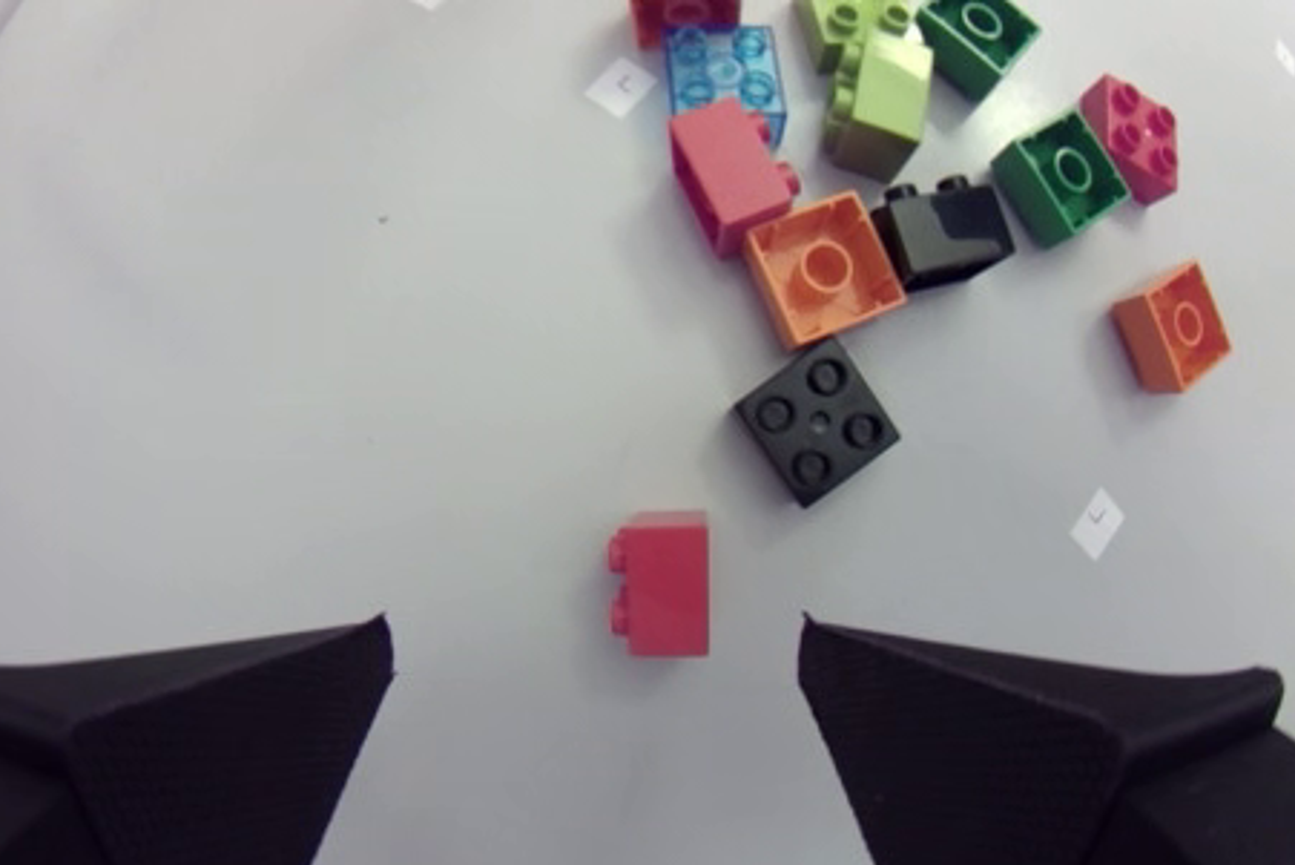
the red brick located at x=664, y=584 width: 2 cm
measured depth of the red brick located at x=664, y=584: 15 cm
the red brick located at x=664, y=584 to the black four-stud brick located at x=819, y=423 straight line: 5 cm
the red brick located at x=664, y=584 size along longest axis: 3 cm
